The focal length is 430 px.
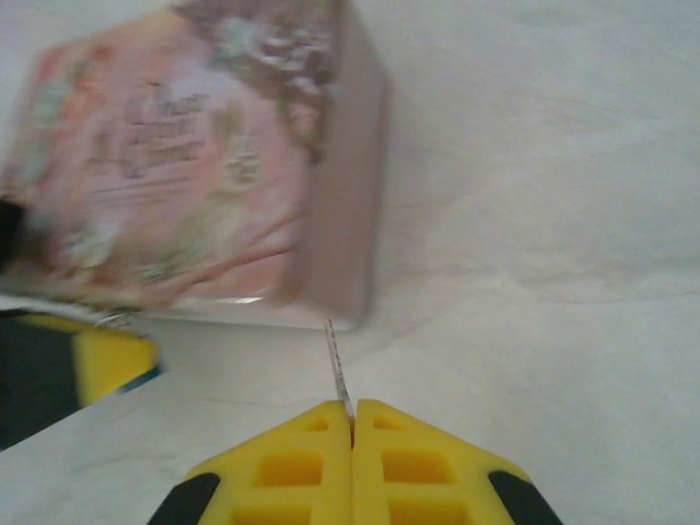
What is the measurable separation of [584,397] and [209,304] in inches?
6.92

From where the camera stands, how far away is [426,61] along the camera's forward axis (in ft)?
0.89

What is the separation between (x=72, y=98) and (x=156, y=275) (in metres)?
0.15

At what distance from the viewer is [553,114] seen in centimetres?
23.0

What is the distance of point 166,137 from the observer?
224mm

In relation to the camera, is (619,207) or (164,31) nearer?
(619,207)

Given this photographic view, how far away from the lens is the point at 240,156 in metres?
0.20

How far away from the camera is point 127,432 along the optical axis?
1.011 ft

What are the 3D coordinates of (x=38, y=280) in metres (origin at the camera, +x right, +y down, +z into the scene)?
(-0.171, 0.009, 0.237)

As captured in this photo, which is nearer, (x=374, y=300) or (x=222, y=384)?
(x=374, y=300)

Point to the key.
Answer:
(339, 365)

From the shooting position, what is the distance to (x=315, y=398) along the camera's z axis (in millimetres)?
252

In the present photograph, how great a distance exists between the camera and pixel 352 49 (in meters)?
0.22

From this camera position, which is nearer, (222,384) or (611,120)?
(611,120)

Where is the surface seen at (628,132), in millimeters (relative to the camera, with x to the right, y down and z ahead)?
(142, -66, 213)

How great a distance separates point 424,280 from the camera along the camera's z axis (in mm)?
241

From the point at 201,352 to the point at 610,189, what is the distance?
26.4cm

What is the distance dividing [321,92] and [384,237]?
9.6 centimetres
